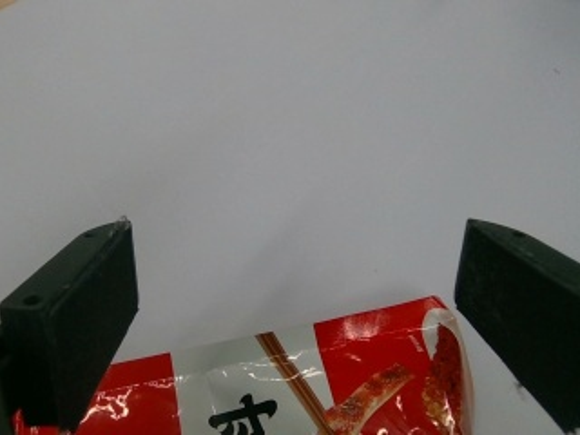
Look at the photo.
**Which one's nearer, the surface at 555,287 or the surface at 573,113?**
the surface at 555,287

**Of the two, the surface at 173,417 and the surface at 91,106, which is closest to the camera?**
Going with the surface at 173,417.

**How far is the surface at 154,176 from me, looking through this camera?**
It's about 8.2 inches away.

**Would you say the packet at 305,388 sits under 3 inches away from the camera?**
no

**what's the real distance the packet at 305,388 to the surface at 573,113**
roughly 9.1 inches

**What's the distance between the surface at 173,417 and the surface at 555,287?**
Roughly 5.1 inches in a straight line.

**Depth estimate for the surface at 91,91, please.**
It's 9.5 inches away.

